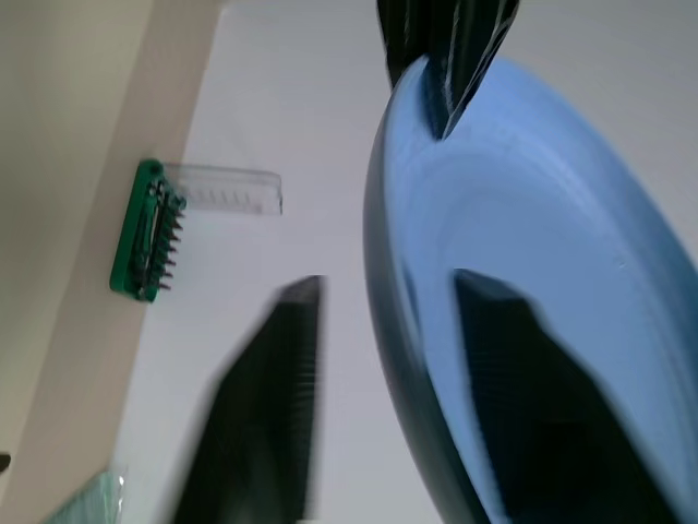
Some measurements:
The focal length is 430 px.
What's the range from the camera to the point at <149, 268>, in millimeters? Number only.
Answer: 509
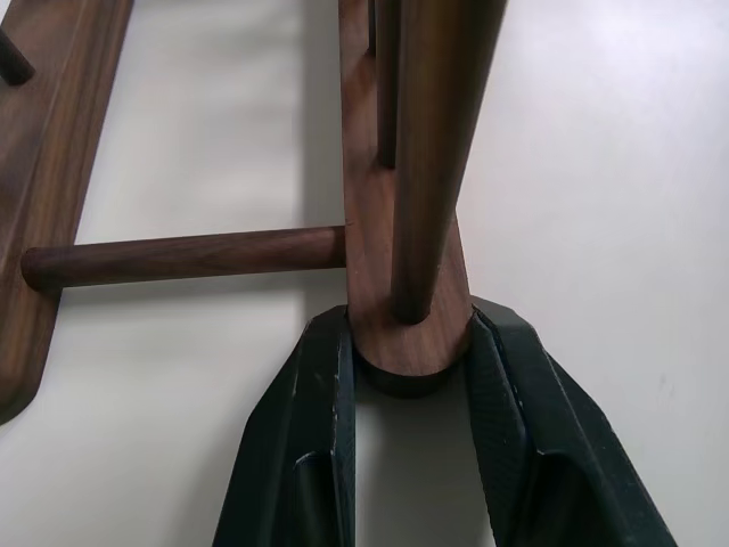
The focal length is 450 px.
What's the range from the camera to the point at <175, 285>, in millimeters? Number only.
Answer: 114
